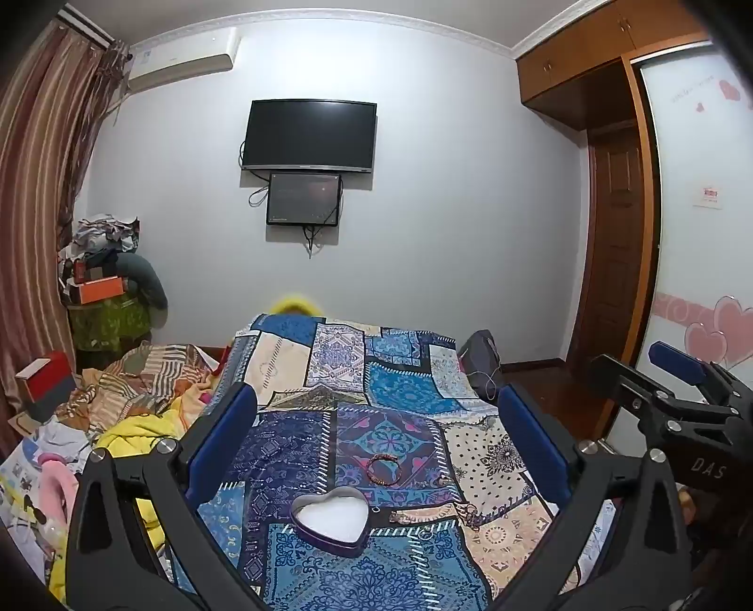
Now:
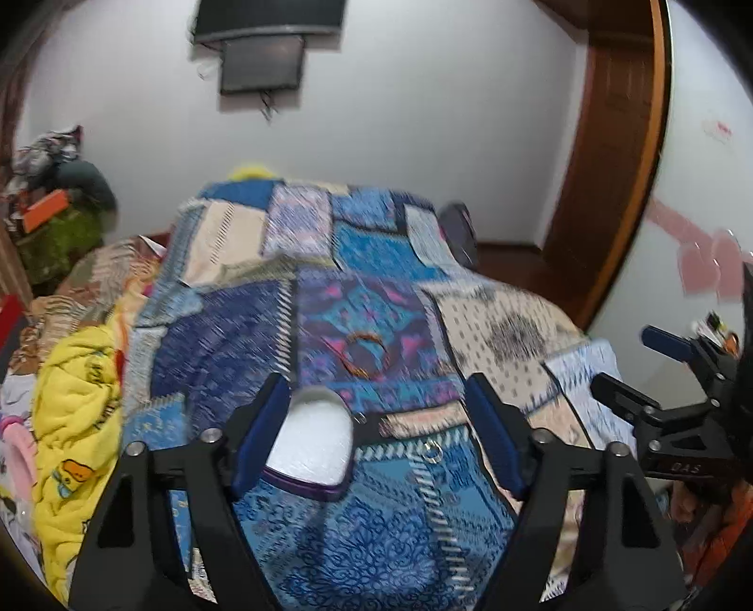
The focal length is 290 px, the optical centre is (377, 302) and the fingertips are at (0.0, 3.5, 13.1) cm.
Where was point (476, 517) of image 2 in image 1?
[453, 576]
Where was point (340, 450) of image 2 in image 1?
[358, 525]
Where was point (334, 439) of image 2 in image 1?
[355, 518]
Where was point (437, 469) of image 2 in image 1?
[428, 545]
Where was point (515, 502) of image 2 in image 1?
[486, 569]
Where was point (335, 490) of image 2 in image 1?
[351, 547]
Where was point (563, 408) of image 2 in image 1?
[535, 505]
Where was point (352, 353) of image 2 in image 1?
[374, 468]
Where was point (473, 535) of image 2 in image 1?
[448, 586]
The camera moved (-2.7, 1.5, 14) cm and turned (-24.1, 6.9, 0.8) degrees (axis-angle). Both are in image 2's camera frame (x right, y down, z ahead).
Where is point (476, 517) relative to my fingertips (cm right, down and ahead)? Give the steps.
Match in image 1: (453, 576)
Lens distortion: too large to triangulate
Estimated depth: about 18.3 cm
Right of the camera: about 8.3 cm
Down from the camera: about 18.1 cm
Offset = (right, down, depth) - fingertips = (8.3, 18.1, 18.3) - (0.0, 3.5, 13.1) = (8.3, 14.6, 5.2) cm
Would closing now pinch that exact spot? no
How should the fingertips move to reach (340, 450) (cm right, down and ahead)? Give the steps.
Match in image 1: (358, 525)
Lens distortion: too large to triangulate
Estimated depth: about 20.3 cm
Right of the camera: about -2.9 cm
Down from the camera: about 11.5 cm
Offset = (right, down, depth) - fingertips = (-2.9, 11.5, 20.3) - (0.0, 3.5, 13.1) = (-2.9, 8.0, 7.2) cm
Would closing now pinch that exact spot? no
